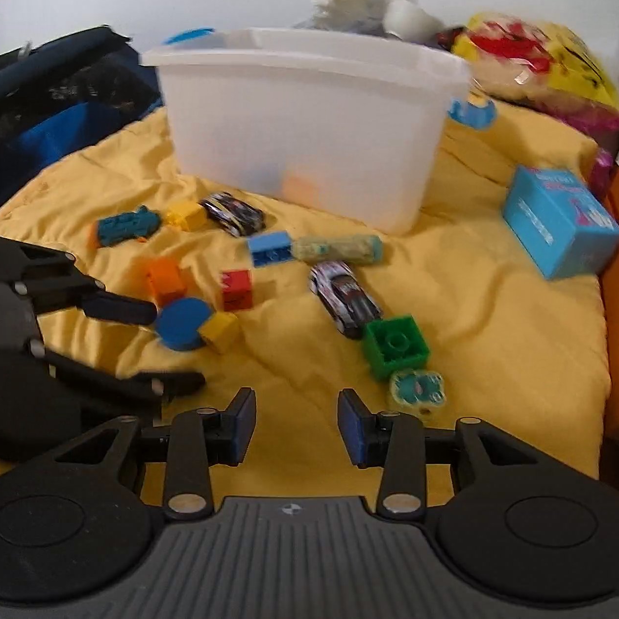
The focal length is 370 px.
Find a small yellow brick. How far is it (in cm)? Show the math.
Pixel: (221, 330)
Endpoints: (207, 344), (237, 316)
Apparent size = √((237 − 207)² + (344 − 316)²) = 41 px
Physical size ≈ 2.4 cm
Distance = focal length × physical size / apparent size = 370 × 2.4 / 41 = 21.7 cm
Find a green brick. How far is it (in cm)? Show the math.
Pixel: (392, 343)
Endpoints: (364, 355), (422, 336)
Apparent size = √((422 − 364)² + (355 − 336)²) = 61 px
Physical size ≈ 3.7 cm
Distance = focal length × physical size / apparent size = 370 × 3.7 / 61 = 22.4 cm
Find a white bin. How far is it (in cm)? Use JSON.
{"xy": [324, 120], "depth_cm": 24.0}
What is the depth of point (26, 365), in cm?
11.3
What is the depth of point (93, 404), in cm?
12.6
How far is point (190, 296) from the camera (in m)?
0.25
